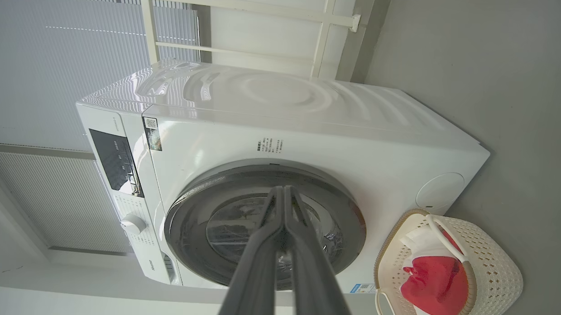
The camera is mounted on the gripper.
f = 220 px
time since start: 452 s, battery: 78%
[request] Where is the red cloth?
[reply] The red cloth is in the white laundry basket.
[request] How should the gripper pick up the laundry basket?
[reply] Grip it by its handle or rim.
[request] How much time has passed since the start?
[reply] 452 s
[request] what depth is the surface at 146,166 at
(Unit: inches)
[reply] 17.5
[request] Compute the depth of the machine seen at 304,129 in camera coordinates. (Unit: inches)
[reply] 16.5
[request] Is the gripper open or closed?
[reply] Closed, or nearly so.
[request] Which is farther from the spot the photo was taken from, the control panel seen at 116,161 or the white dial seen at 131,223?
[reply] white dial
